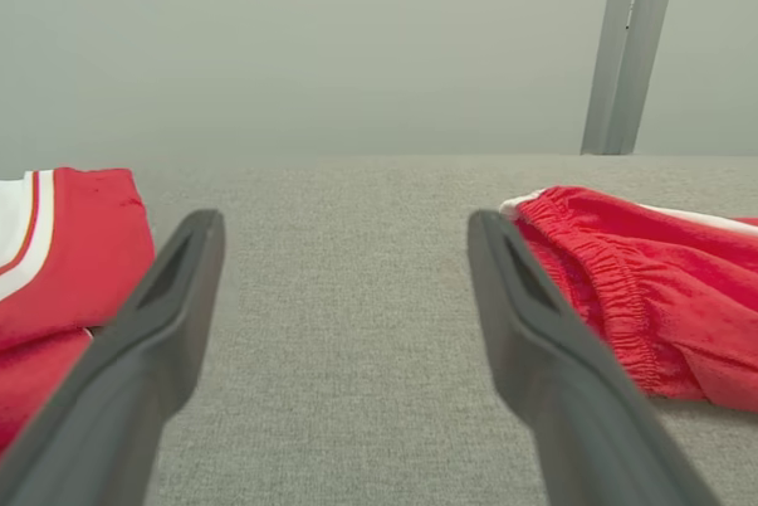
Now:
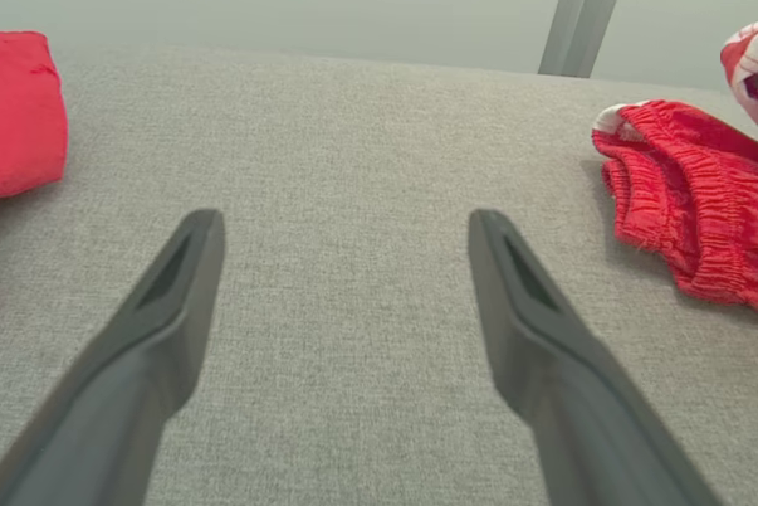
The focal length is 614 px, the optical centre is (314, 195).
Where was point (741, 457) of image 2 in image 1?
out of view
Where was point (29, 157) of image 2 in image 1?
[124, 285]
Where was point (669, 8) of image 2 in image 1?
[706, 73]
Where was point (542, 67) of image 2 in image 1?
[584, 146]
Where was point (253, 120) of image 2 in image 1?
[317, 228]
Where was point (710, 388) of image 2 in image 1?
out of view
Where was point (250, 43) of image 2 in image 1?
[300, 141]
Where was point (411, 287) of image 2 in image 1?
[485, 388]
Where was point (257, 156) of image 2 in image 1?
[324, 265]
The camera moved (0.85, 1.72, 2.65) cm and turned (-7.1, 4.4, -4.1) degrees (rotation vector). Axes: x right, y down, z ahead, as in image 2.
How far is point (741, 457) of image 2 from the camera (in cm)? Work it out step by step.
In image 1: out of view, so can't triangulate
Depth by eye ≈ 21.4 cm
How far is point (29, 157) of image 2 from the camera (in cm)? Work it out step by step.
In image 1: (124, 285)
Lens distortion: small
With the camera's turn undone = (124, 285) rotated by (7.1, -4.4, 4.1) degrees = (70, 194)
Disparity in x = 70 - 29 = 41 px
Pixels from centre = 70 - 314 = -244 px
Depth = (focal length * move right - pixels from centre * move ahead) / disparity = (614 * 0.85 - (-244) * 2.65) / 41 = (521.9 - (-646.6)) / 41 = 1168.5 / 41 = 28.5 cm
